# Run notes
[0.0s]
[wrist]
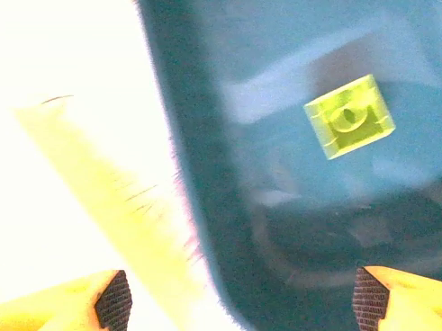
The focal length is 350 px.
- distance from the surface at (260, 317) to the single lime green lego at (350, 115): 4.8 inches
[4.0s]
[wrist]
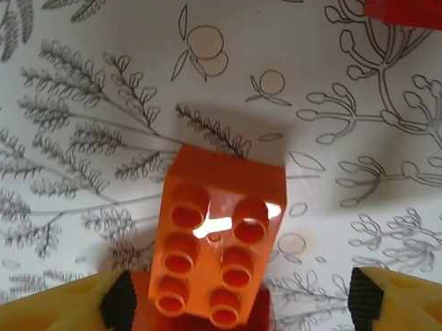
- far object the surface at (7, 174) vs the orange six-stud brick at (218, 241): the surface at (7, 174)
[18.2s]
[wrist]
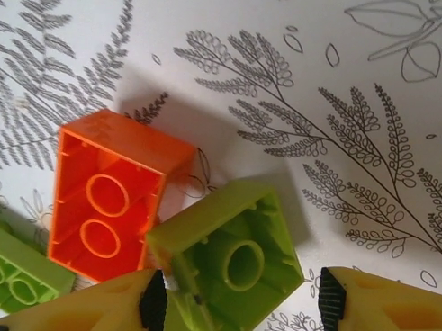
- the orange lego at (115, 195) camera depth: 4.0 inches
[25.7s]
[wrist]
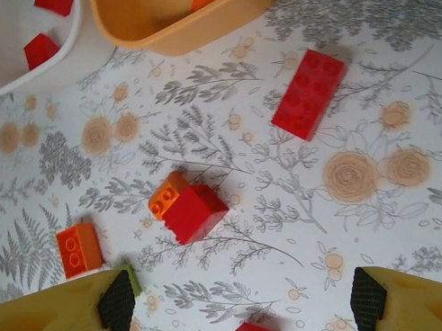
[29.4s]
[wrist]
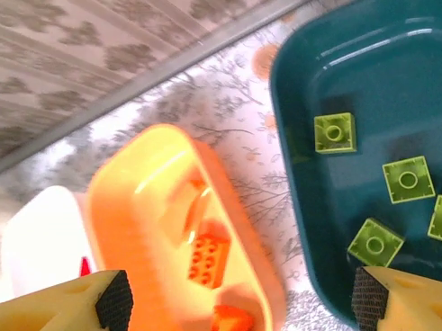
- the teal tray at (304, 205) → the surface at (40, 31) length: 12.8 inches
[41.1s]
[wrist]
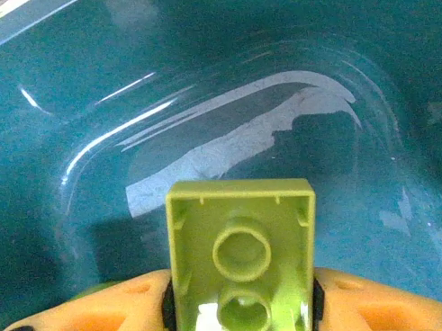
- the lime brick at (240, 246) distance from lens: 3.3 inches
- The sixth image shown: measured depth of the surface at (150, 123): 5.1 inches
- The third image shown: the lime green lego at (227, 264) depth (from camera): 3.5 inches
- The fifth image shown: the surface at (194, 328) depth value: 15.2 inches
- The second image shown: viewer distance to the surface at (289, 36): 3.4 inches
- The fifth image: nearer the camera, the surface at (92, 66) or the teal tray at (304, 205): the teal tray at (304, 205)
